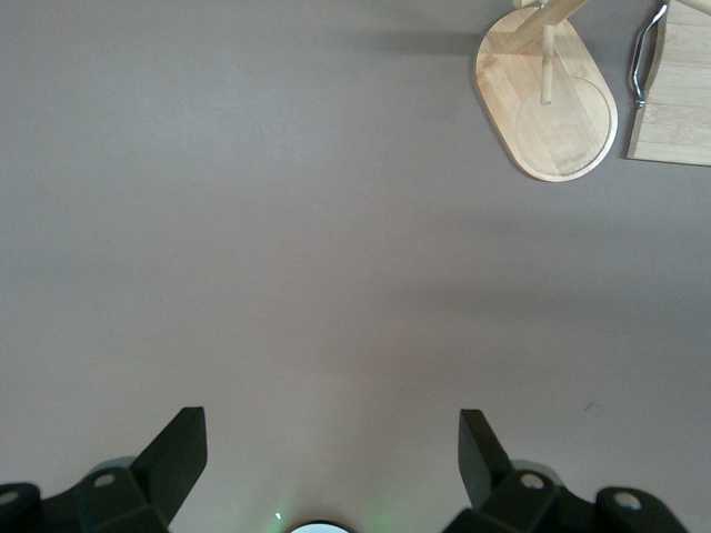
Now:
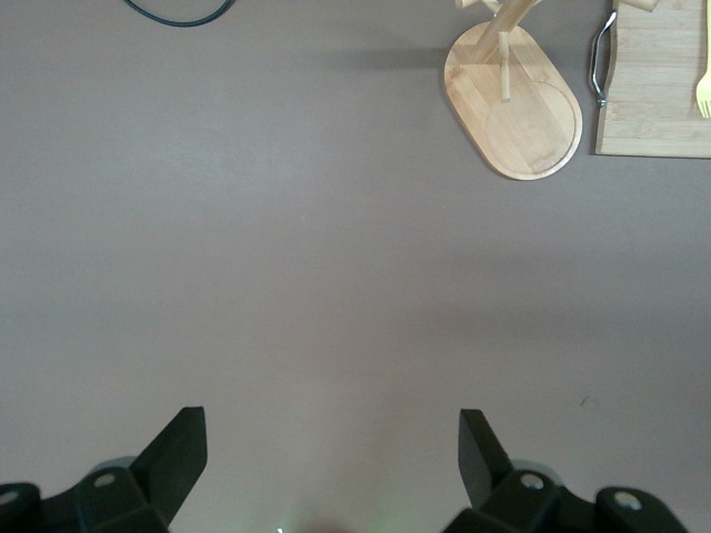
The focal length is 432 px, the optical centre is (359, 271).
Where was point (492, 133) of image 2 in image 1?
[522, 130]
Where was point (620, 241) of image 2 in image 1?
[642, 250]
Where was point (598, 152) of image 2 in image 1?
[630, 156]
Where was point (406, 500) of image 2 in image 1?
[404, 493]
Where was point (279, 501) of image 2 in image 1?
[278, 488]
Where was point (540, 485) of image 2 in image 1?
on the gripper
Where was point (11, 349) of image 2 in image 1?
[6, 326]
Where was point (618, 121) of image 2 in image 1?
[655, 125]
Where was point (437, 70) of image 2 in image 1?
[468, 58]
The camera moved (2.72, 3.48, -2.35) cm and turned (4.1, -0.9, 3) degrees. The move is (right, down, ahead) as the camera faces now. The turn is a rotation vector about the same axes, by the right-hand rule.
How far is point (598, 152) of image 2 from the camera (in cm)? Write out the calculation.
Match in image 1: (630, 156)
Lens distortion: small
With the camera's turn undone = (630, 156) rotated by (-4.1, 0.9, -3) degrees = (629, 174)
Shift in x = 629 - 598 = 31 px
Pixels from centre = 629 - 359 = 270 px
Depth = (focal length * move right - pixels from centre * move ahead) / shift = (432 * 2.72 - 270 * (-2.35)) / 31 = (1175.04 - (-634.5)) / 31 = 1809.54 / 31 = 58.4 cm
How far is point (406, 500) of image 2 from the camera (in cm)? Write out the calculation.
Match in image 1: (404, 493)
Lens distortion: small
With the camera's turn undone = (404, 493) rotated by (-4.1, 0.9, -3) degrees = (426, 531)
Shift in y = 531 - 500 = 31 px
Pixels from centre = 531 - 271 = 260 px
Depth = (focal length * move down - pixels from centre * move ahead) / shift = (432 * 3.48 - 260 * (-2.35)) / 31 = (1503.36 - (-611)) / 31 = 2114.36 / 31 = 68.2 cm
